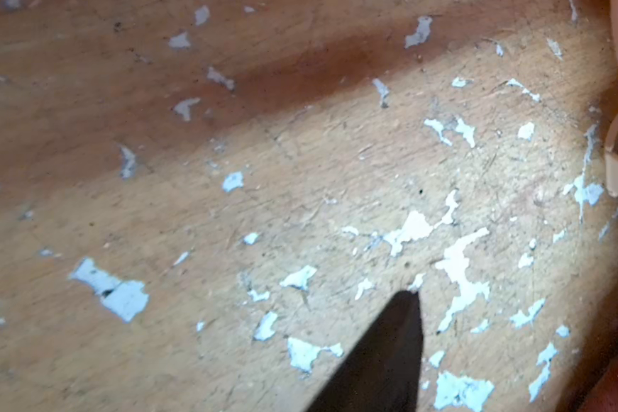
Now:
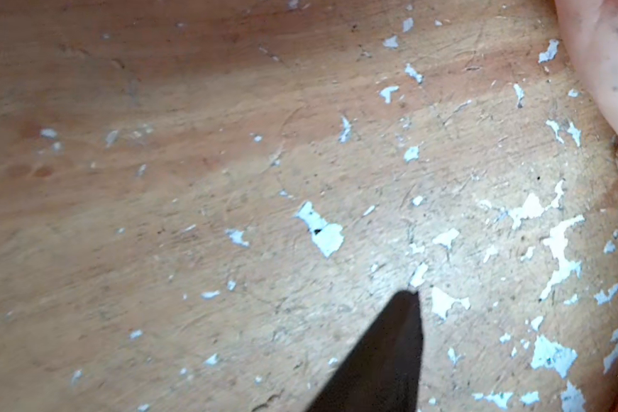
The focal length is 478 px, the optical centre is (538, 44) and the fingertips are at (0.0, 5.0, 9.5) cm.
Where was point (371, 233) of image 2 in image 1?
[189, 285]
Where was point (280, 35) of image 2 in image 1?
[0, 46]
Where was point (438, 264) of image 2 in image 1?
[292, 310]
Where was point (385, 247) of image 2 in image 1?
[212, 299]
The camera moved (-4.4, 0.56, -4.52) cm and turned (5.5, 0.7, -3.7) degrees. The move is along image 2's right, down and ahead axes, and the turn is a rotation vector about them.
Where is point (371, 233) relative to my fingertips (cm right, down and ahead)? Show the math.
Match in image 1: (189, 285)
Lens distortion: small
Corrected for the turn = (189, 285) rotated by (-5.5, -0.7, 3.7) degrees = (143, 323)
Disparity in x = 143 − 371 = -228 px
Pixels from centre = 143 − 538 = -395 px
Depth = (focal length × move right − pixels from centre × move ahead) / disparity = (478 × (-4.4) − (-395) × (-4.52)) / (-228) = (-2103.2 − 1785.4) / (-228) = -3888.6 / (-228) = 17.1 cm
Right of the camera ≈ -6.0 cm
Down from the camera ≈ 6.3 cm
Offset = (right, down, depth) − fingertips = (-6.0, 6.3, 17.1) − (0.0, 5.0, 9.5) = (-6.0, 1.3, 7.6) cm
Would the fingertips close on that exact spot? no
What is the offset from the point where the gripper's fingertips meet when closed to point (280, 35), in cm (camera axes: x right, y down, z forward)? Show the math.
Match in image 1: (0, 46)
Lens distortion: small
Corrected for the turn = (0, 46) rotated by (-5.5, -0.7, 3.7) degrees = (-15, 57)
Disparity in x = -15 − 280 = -295 px
Pixels from centre = -15 − 538 = -553 px
Depth = (focal length × move right − pixels from centre × move ahead) / disparity = (478 × (-4.4) − (-553) × (-4.52)) / (-295) = (-2103.2 − 2499.56) / (-295) = -4602.76 / (-295) = 15.6 cm
Right of the camera = (x − centre x) × depth / focal length = (280 − 538) × 15.6 / 478 = -8.4 cm
Down from the camera = (y − centre y) × depth / focal length = (35 − 44) × 15.6 / 478 = -0.3 cm
Offset = (right, down, depth) − fingertips = (-8.4, -0.3, 15.6) − (0.0, 5.0, 9.5) = (-8.4, -5.3, 6.1) cm
Would the fingertips close on that exact spot? no
